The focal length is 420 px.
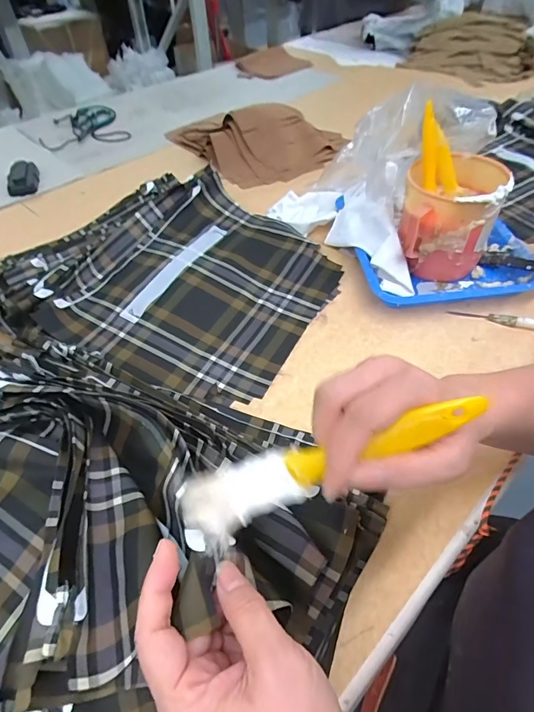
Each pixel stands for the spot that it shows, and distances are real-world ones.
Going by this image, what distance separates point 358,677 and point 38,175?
91.9cm

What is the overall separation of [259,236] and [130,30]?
225.2 centimetres

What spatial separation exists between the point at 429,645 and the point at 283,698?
18.8cm

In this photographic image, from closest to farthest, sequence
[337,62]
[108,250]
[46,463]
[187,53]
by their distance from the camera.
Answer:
[46,463], [108,250], [337,62], [187,53]

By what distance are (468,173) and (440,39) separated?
2.843 ft

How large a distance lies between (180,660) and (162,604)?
0.084 ft

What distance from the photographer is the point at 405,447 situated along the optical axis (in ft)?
0.72

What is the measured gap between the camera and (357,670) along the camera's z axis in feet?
0.93

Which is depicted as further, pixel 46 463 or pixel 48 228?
pixel 48 228

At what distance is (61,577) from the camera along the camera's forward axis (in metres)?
0.26

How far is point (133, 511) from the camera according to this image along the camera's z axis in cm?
32.1

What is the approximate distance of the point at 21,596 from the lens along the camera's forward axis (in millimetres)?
302

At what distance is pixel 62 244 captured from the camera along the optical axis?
0.60 meters

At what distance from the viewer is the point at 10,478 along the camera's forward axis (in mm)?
363

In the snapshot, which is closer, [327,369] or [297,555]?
[297,555]

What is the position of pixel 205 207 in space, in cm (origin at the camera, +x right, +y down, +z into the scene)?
(-9.4, -22.9, 64.0)

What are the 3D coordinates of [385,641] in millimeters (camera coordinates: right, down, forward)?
(84, 203, 296)

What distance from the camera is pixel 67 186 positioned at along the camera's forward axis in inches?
30.50

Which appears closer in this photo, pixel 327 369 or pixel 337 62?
pixel 327 369

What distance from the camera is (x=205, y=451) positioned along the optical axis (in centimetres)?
32.5

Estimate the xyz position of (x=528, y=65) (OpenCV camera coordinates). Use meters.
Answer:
(0.667, -0.739, 1.058)

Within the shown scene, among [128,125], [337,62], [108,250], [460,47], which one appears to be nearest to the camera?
[108,250]
